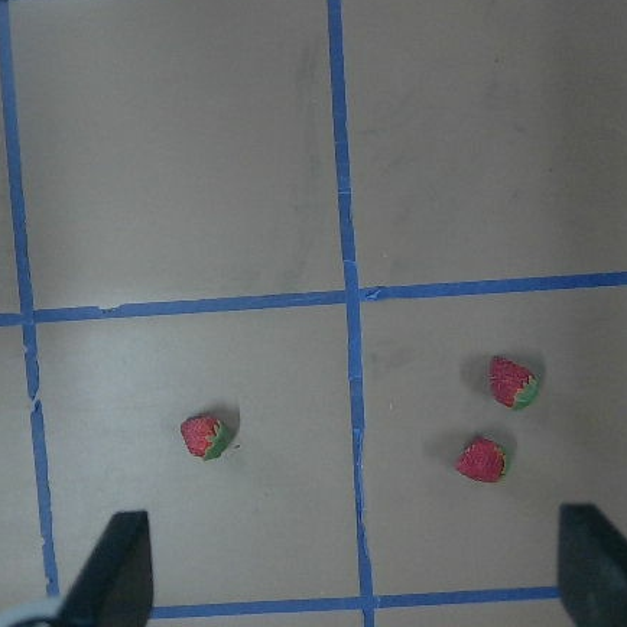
- Distance of the strawberry seen at [515, 385] from the lens? Round it. Tell me briefly.
- 47 cm, roughly.
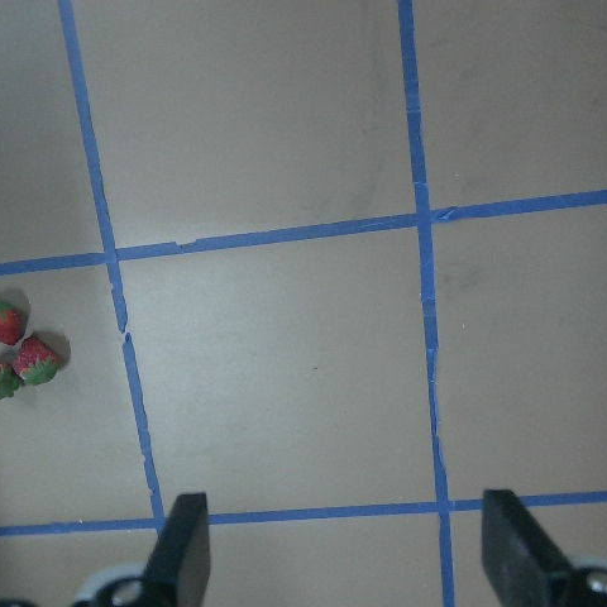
- Distance of the strawberry seen at [0, 323] from the lens? Round it. Tell me briefly.
- 46 cm, roughly.
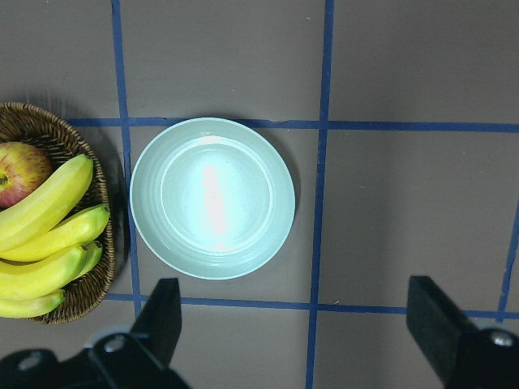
- Distance of the basket seen at [26, 123] from the lens? Round it. Tell me briefly.
- 45 cm, roughly.
